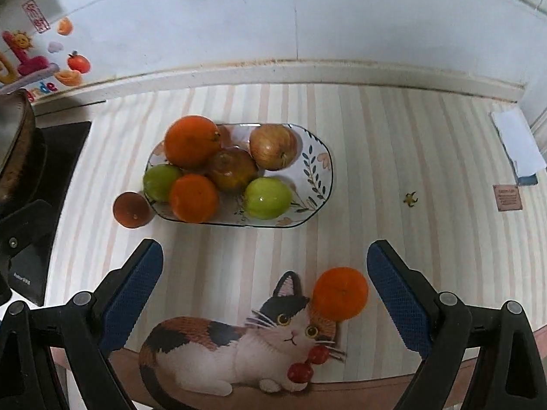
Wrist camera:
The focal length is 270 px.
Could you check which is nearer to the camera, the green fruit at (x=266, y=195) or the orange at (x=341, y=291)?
The orange

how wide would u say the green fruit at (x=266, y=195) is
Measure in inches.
Around 2.3 in

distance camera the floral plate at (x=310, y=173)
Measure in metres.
Around 0.376 m

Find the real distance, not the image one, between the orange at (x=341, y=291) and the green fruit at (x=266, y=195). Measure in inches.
Around 5.6 in

